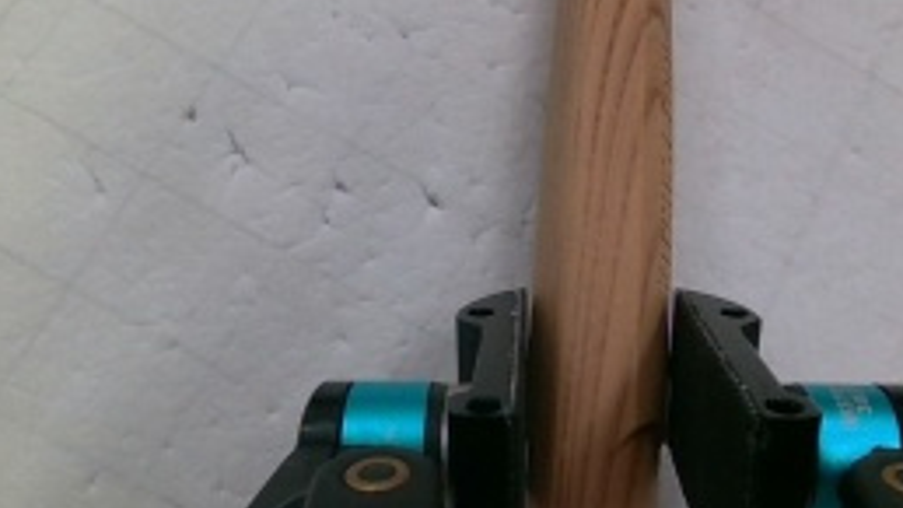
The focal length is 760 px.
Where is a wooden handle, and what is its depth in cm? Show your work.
Position in the image: (596, 341)
Endpoints: (540, 213), (670, 218)
Size in the image = √((670 - 540)² + (218 - 213)²) = 130 px
Real size ≈ 1.6 cm
Distance from the camera = focal length · real size / size in the image = 760 · 1.6 / 130 = 9.4 cm
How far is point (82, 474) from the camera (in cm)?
10.7
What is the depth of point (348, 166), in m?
0.120
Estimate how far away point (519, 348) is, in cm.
8.7
